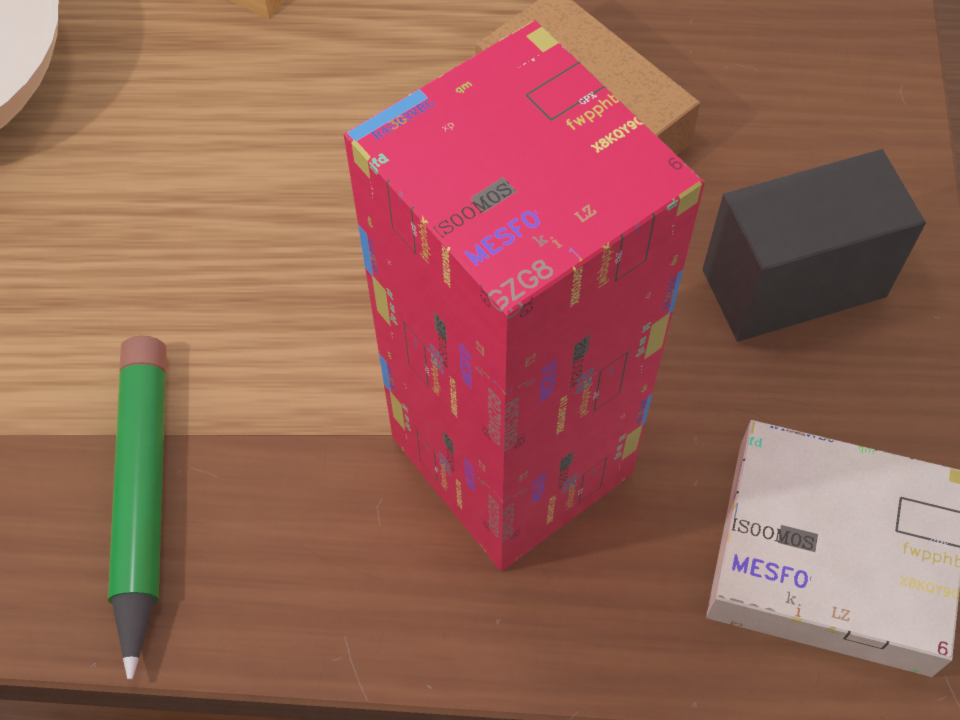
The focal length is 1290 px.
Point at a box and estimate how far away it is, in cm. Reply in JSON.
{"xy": [841, 549], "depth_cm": 47.4}
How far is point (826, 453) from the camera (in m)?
0.492
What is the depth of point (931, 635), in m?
0.459
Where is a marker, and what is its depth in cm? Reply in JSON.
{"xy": [137, 492], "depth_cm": 49.4}
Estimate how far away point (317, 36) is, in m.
0.624
